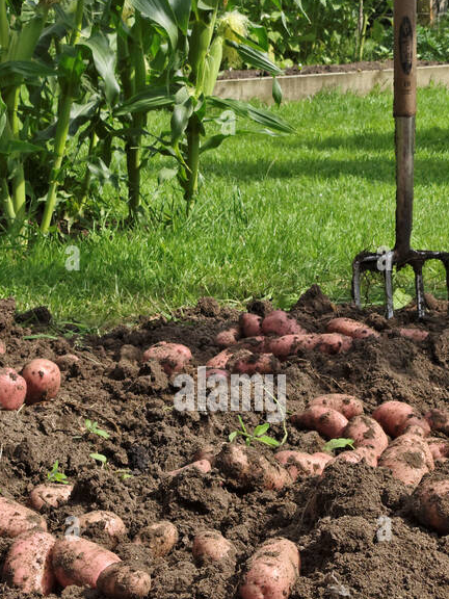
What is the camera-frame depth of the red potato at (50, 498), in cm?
275.0
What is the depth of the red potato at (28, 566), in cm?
240.6
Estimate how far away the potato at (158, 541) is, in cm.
251.0
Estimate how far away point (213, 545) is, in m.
2.46
